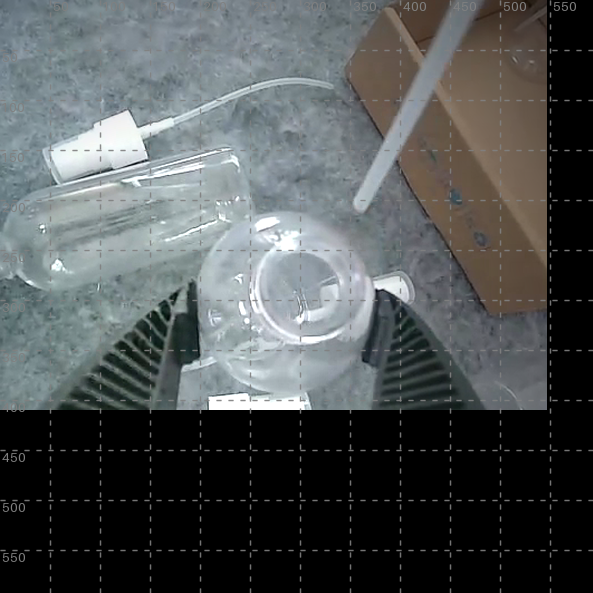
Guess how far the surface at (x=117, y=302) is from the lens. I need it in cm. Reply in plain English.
Looking through the camera, the surface at (x=117, y=302) is about 22.3 centimetres away.
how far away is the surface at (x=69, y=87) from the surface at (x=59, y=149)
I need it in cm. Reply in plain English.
Taking depth into account, the surface at (x=59, y=149) and the surface at (x=69, y=87) are 4.1 centimetres apart.
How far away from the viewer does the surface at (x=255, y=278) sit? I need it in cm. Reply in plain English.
The range from the camera to the surface at (x=255, y=278) is 12.5 centimetres.
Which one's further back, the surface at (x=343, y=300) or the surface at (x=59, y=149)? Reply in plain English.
Of the surface at (x=343, y=300) and the surface at (x=59, y=149), the one sitting further away is the surface at (x=59, y=149).
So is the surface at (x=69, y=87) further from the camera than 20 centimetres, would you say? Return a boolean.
true
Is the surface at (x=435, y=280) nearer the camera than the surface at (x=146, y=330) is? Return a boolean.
false
